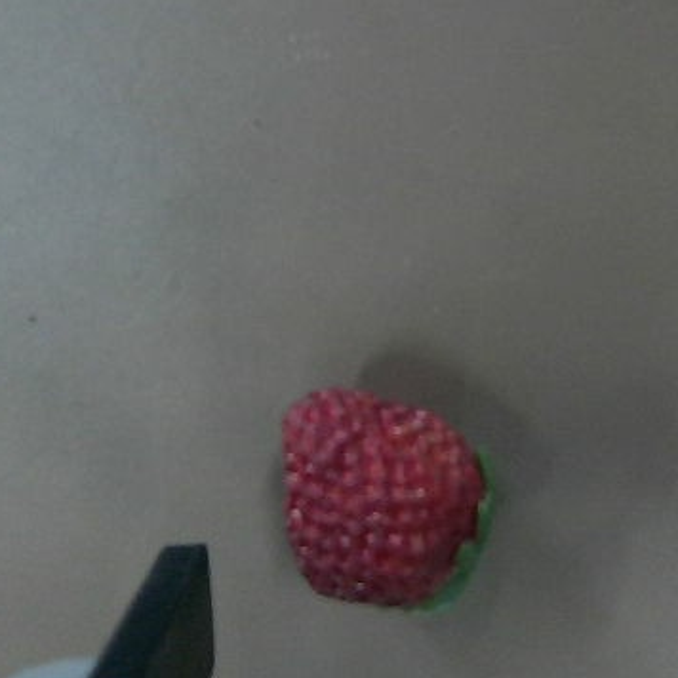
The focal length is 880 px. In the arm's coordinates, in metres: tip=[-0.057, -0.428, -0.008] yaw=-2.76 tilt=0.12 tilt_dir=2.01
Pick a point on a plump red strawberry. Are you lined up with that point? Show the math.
Plump red strawberry: at (385, 482)
Going straight down, the gripper lands at: (473, 560)
Gap right in the image ≈ -0.015 m
Gap up in the image ≈ 0.031 m
Image right, in the arm's axes = (cos(yaw), sin(yaw)) = (cos(-2.76), sin(-2.76)) = (-0.928, -0.372)
Image up, in the arm's axes = (-sin(yaw), cos(yaw)) = (0.372, -0.928)
Move = gap right × image right + gap up × image up = -0.015 × (-0.928, -0.372) + 0.031 × (0.372, -0.928) = (0.025, -0.023) m
Target = tip + move = (-0.057, -0.428) + (0.025, -0.023) = (-0.032, -0.451) m
Length of the move = √(0.025² + (-0.023)²) = 0.034 m
Lined up (within 0.02 m)? 0.034 ≥ 0.02, so no
